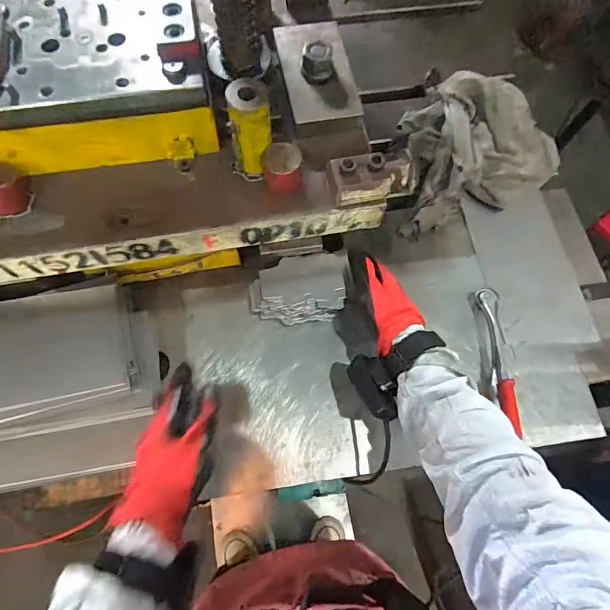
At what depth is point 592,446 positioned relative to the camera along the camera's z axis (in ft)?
5.190

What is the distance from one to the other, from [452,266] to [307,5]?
408 mm

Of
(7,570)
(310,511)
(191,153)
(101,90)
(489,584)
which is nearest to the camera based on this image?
(489,584)

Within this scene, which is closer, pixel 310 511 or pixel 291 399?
pixel 291 399

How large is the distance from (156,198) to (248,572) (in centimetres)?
55.5

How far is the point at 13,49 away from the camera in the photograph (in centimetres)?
40.5

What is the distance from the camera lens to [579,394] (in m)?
0.530

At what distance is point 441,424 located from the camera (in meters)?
0.365

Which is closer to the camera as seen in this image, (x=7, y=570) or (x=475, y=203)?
(x=475, y=203)

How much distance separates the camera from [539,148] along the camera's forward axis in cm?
61.3

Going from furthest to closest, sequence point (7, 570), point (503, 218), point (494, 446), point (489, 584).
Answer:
point (7, 570), point (503, 218), point (494, 446), point (489, 584)

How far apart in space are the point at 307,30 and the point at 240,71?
141mm

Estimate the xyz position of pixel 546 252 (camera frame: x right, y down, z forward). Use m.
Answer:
(0.343, -0.075, 0.589)

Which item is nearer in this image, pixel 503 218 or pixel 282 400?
pixel 282 400

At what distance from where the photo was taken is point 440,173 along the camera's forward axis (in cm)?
61.9

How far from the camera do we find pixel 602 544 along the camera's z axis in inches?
10.80

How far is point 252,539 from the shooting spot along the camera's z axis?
118.8 cm

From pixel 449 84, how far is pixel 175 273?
0.492 metres

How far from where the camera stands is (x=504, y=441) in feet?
1.123

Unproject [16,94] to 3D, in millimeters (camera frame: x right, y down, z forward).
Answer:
(-268, -195, 386)

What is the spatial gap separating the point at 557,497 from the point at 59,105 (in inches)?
21.18

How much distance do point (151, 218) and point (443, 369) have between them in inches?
13.55

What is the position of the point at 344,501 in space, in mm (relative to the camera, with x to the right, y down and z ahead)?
(114, 572, 1209)
